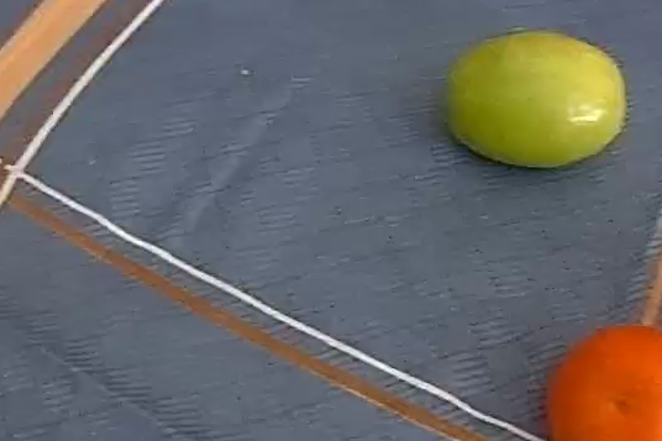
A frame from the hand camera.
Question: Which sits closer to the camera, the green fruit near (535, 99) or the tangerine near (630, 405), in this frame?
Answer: tangerine

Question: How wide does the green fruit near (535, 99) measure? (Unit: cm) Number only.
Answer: 5.0

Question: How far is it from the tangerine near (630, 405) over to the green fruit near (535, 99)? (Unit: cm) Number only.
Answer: 8.8

